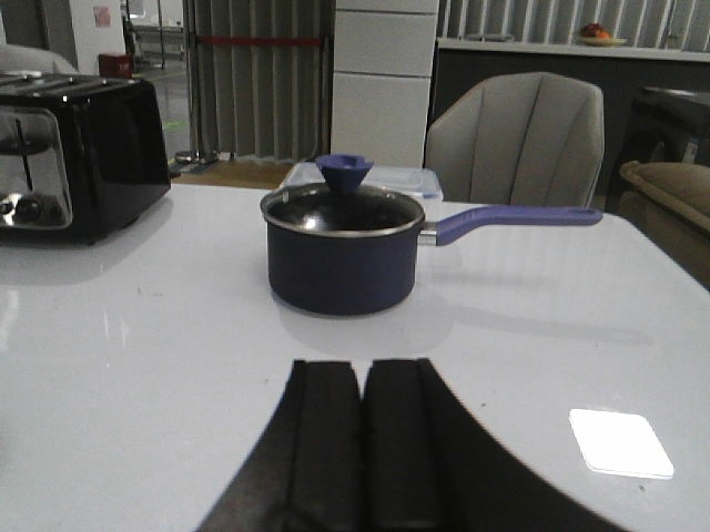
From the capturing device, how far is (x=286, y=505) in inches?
2.83

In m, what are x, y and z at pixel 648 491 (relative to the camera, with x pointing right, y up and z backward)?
(0.177, -0.145, -0.335)

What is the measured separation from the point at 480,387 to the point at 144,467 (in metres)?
0.25

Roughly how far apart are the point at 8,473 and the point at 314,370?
1.154 ft

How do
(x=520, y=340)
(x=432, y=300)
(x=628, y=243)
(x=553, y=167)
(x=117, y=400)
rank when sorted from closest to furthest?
(x=117, y=400) → (x=520, y=340) → (x=432, y=300) → (x=628, y=243) → (x=553, y=167)

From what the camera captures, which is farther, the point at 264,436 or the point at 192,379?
the point at 192,379

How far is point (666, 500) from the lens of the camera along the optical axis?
1.078ft

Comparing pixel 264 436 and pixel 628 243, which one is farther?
pixel 628 243

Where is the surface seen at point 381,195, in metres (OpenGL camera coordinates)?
(0.024, 0.064, -0.590)

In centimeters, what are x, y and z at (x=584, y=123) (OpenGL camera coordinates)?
(54.2, 31.6, -132.0)

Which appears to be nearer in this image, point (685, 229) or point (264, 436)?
point (264, 436)

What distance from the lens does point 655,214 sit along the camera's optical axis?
4.612 ft

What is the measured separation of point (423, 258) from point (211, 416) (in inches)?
14.11

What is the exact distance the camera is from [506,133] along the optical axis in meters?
1.49

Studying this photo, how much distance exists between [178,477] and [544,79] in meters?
1.41

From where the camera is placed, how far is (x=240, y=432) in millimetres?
388

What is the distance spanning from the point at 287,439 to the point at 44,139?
0.65 meters

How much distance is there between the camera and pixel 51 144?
2.015ft

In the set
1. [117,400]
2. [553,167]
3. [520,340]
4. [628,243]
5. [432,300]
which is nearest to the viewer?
[117,400]

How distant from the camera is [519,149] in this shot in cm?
149.0

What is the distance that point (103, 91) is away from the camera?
0.66 m

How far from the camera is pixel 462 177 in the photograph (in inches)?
59.42

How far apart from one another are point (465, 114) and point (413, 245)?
1.03 metres
